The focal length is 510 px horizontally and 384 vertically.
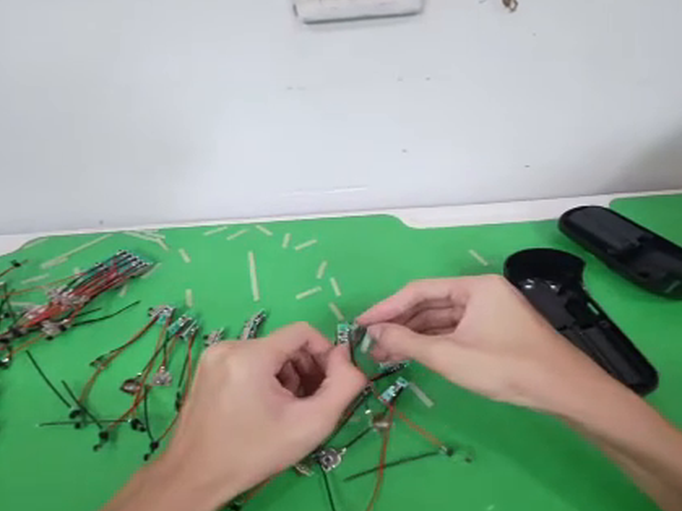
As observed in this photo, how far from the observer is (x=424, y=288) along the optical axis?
0.999 ft

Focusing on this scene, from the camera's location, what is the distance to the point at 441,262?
43.5 centimetres

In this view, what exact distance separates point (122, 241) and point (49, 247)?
0.225 ft

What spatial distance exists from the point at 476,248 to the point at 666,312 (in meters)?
0.15

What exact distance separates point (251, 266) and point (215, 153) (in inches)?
5.24

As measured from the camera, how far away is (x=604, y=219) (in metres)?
0.42

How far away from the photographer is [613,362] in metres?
0.32

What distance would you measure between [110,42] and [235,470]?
369 mm

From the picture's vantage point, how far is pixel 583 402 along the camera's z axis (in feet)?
0.79

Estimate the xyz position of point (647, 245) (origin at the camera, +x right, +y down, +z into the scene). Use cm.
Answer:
(24.9, -1.1, 41.3)

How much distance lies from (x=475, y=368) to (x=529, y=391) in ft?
0.09

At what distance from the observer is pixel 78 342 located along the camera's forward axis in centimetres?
39.2

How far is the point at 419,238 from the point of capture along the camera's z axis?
45.5 centimetres

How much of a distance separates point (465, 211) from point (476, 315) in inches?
8.92

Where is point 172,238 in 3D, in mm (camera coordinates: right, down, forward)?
(-155, -21, 475)

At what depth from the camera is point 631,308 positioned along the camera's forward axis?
15.29 inches

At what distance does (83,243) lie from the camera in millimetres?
481

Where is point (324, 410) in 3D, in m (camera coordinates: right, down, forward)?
(-0.008, 0.103, 0.267)
